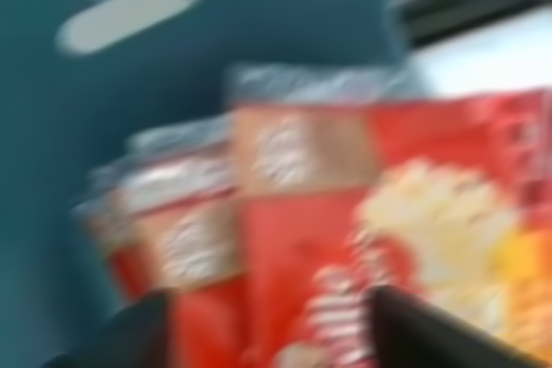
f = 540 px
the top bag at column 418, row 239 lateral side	right
